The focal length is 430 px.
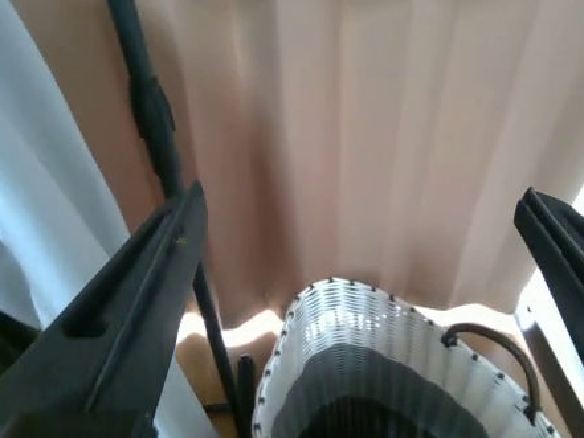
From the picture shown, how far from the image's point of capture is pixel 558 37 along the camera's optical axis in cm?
62.5

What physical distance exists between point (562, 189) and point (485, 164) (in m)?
0.183

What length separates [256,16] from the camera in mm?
545

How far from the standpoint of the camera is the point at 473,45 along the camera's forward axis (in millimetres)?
624

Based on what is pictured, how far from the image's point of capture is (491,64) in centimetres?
64.9

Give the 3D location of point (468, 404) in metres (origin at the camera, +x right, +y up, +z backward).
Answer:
(0.270, -0.285, -0.636)

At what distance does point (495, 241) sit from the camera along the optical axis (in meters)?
0.987

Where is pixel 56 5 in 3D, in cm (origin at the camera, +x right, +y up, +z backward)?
(-26.1, 23.8, -50.3)

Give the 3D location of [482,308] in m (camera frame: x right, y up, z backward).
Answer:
(0.540, -0.255, -1.175)

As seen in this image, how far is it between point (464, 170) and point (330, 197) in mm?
267

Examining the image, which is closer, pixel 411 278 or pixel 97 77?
pixel 97 77

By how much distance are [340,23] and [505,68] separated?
28.8 cm

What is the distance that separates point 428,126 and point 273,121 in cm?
26.8

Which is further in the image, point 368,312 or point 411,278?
point 411,278

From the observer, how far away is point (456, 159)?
78.7 centimetres

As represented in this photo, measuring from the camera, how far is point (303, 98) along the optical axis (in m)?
0.641

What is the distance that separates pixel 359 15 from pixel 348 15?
0.015 meters

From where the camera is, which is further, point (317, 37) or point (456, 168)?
point (456, 168)

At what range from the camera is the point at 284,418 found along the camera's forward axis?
67.0cm

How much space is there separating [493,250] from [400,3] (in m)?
0.677

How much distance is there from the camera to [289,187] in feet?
2.523
